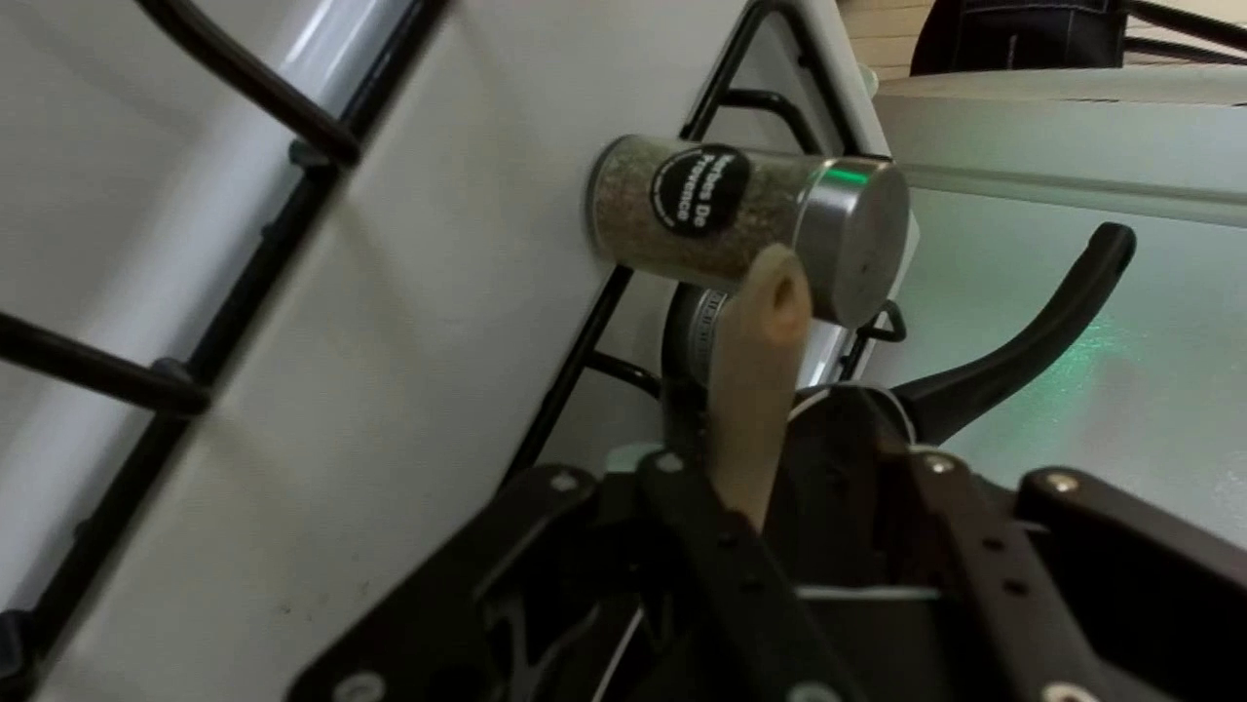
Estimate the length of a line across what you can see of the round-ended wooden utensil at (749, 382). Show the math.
Real size ≈ 1.8 cm
Edge pixels: (710, 373), (794, 394)
Size in pixels = √((794 − 710)² + (394 − 373)²) = 87 px
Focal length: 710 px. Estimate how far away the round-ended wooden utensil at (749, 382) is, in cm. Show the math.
Depth = focal length × real size ÷ size in pixels = 710 × 1.8 ÷ 87 = 14.7 cm
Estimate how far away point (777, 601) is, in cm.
8.5
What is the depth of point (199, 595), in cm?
16.9
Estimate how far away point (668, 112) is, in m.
0.249
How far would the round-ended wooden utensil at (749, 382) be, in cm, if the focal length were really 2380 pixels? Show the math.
Depth = focal length × real size ÷ size in pixels = 2380 × 1.8 ÷ 87 = 49.2 cm
